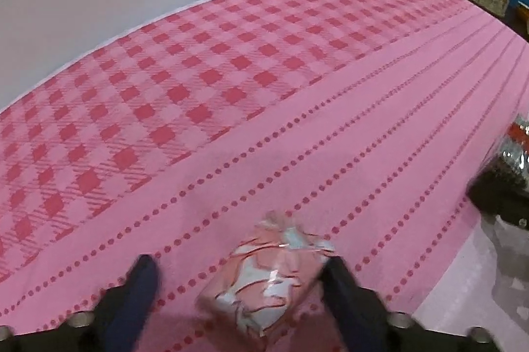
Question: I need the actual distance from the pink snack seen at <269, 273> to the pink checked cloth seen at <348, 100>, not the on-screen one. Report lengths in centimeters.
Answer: 11.2 centimeters

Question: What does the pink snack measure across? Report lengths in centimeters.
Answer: 2.8 centimeters

